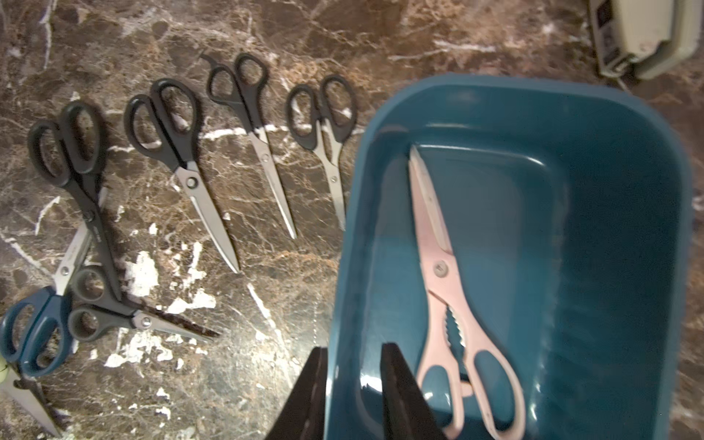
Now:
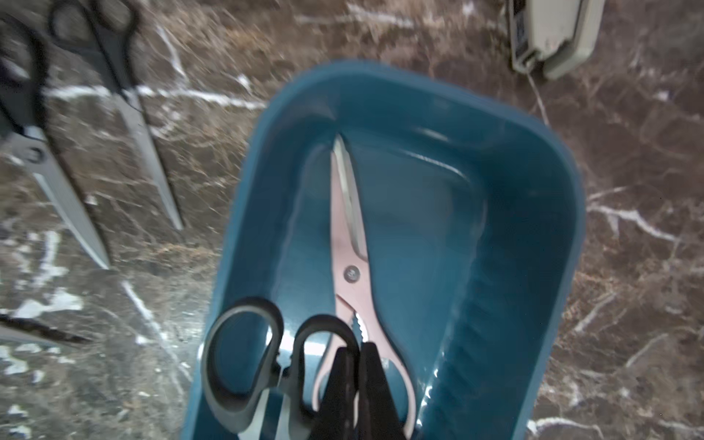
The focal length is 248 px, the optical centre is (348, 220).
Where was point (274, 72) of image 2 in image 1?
[372, 103]
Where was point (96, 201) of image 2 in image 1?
[230, 217]
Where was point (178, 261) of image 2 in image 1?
[292, 266]
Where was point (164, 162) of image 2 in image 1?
[283, 183]
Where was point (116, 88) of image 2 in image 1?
[250, 128]
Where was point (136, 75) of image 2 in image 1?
[264, 116]
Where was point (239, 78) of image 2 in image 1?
[343, 111]
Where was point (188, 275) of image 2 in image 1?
[300, 278]
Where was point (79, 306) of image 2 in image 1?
[213, 304]
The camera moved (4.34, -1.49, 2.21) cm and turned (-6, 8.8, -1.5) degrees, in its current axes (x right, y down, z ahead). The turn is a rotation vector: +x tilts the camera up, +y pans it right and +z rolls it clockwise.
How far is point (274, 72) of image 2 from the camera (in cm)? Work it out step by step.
Match in image 1: (372, 103)
Lens distortion: small, but non-square pixels can throw off triangulation
Depth: about 17.3 cm
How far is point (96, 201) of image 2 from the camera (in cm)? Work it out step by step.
Match in image 1: (230, 217)
Lens distortion: small
Without the rotation = (230, 217) rotated by (6, -8.8, 1.5) degrees = (178, 185)
Parallax in x = 178 - 96 = 82 px
Pixels from centre = 178 - 348 = -170 px
Depth = (focal length * move right - pixels from centre * move ahead) / parallax = (248 * 4.34 - (-170) * 2.21) / 82 = (1076.32 - (-375.7)) / 82 = 1452.02 / 82 = 17.7 cm
